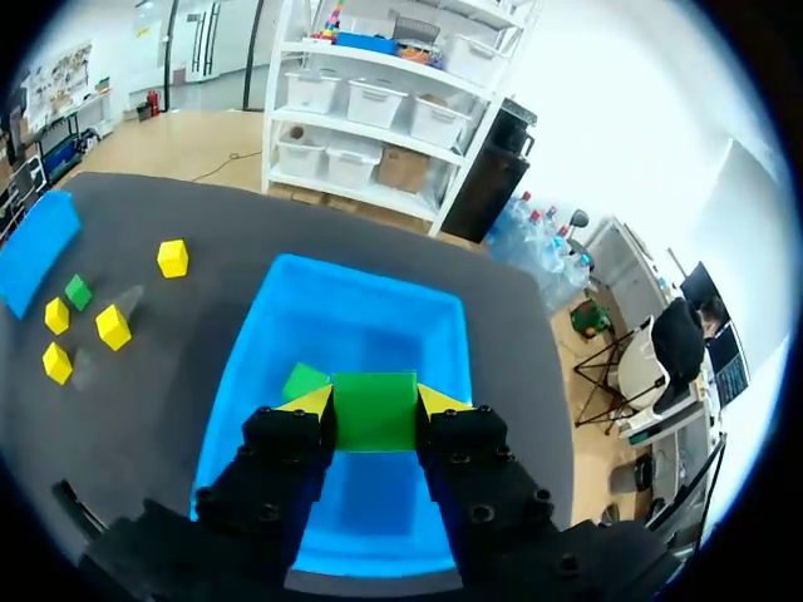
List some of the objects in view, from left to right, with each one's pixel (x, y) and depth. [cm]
- yellow cube: [173, 258]; 22.7 cm
- white storage bin: [295, 158]; 129.7 cm
- white storage bin: [310, 90]; 103.0 cm
- white storage bin: [351, 161]; 130.4 cm
- blue plastic tray: [375, 516]; 16.1 cm
- white storage bin: [375, 103]; 105.6 cm
- white storage bin: [441, 126]; 111.5 cm
- clear plastic water bottle: [507, 232]; 149.2 cm

